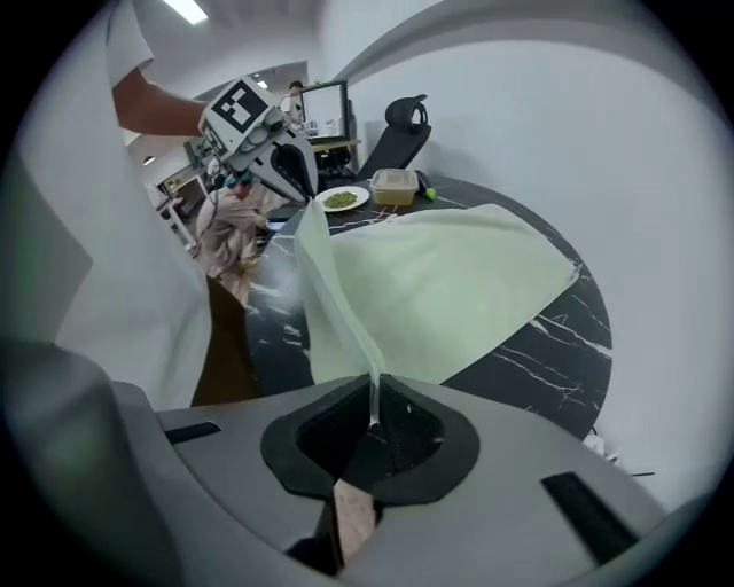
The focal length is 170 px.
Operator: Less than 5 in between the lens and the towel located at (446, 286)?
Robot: No
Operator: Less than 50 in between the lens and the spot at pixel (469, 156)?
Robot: Yes
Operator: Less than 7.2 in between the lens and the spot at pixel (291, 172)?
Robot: No
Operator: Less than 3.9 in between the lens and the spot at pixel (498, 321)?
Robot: No
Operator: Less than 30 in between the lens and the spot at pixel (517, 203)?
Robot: Yes
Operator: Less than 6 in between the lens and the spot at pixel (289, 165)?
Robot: No
